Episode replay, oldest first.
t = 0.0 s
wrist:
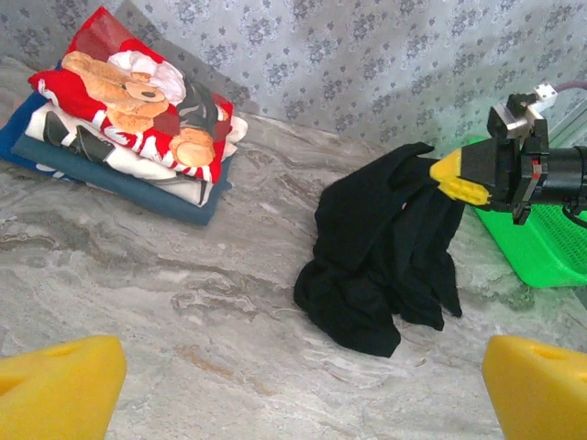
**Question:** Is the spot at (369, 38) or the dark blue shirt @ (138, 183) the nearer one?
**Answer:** the dark blue shirt @ (138, 183)

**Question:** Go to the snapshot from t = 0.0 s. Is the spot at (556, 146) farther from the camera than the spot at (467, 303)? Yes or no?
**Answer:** yes

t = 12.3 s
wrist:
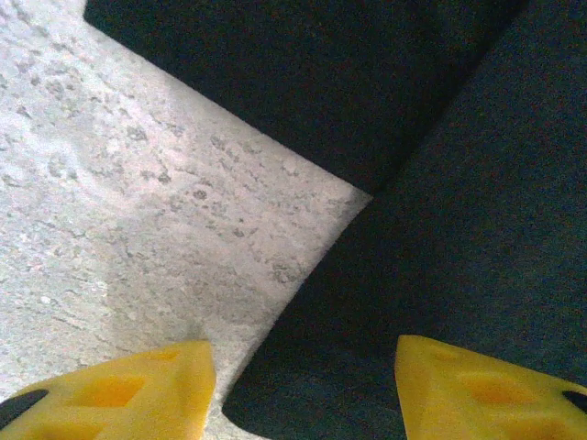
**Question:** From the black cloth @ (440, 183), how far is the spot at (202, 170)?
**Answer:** About 2.2 inches, straight-line.

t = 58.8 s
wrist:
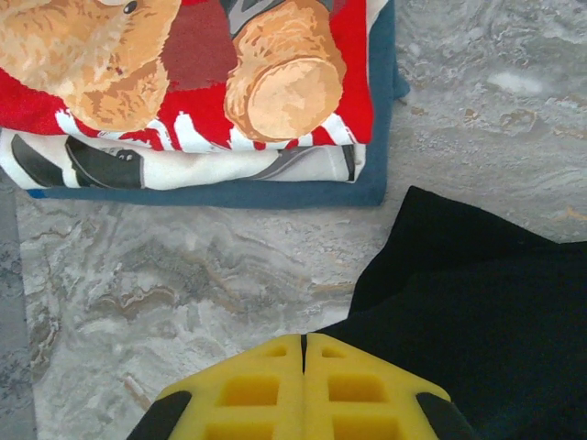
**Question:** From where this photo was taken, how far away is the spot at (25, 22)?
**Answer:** It's roughly 6.8 inches from the lens.

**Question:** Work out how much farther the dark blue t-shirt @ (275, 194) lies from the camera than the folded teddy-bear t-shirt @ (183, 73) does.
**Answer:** Just about 2.4 inches.

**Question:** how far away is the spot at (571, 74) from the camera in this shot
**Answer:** That's 9.0 inches.

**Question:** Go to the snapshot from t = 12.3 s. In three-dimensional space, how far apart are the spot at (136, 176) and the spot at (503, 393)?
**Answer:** Best guess: 3.4 inches.

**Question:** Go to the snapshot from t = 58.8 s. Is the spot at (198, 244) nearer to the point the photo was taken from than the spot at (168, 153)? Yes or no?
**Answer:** no

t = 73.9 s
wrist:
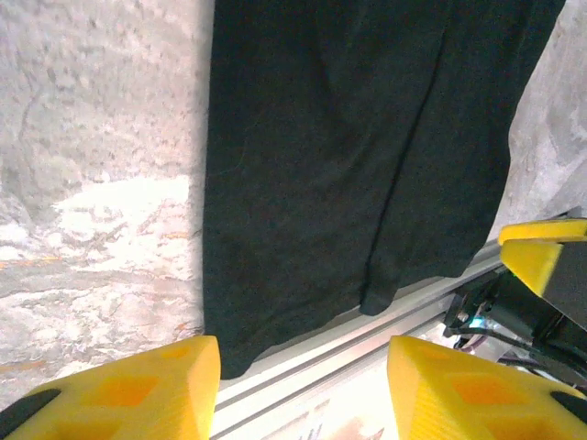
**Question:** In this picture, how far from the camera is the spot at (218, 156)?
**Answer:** 5.4 inches from the camera.

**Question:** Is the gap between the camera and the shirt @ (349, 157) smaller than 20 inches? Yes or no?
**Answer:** yes

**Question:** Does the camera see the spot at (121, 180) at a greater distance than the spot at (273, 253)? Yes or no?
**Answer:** no

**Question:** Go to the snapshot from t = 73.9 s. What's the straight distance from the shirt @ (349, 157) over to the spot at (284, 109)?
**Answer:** roughly 1.9 inches

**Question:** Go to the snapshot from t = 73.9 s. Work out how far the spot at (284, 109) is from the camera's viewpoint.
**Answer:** The depth is 5.6 inches.

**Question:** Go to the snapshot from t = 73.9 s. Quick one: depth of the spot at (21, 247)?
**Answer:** It's 4.4 inches away.

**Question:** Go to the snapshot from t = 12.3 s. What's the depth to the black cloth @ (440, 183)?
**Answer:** Estimated at 3.3 inches.

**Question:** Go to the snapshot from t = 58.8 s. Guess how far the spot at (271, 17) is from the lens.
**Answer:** 6.8 inches from the camera.

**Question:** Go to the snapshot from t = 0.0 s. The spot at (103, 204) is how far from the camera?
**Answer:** The depth is 18.7 inches.

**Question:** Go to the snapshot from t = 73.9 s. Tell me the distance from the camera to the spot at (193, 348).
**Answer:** About 3.2 inches.

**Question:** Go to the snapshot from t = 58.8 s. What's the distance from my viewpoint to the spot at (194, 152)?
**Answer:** Estimated at 7.5 inches.

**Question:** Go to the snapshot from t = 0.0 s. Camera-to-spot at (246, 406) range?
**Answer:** The depth is 15.2 inches.

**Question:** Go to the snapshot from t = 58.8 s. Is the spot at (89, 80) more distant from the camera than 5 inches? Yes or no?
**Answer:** yes

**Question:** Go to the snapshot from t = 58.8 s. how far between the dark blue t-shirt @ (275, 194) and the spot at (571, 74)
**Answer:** Just about 8.1 inches.

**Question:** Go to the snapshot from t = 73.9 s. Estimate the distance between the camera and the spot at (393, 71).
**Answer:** 6.6 inches, roughly.

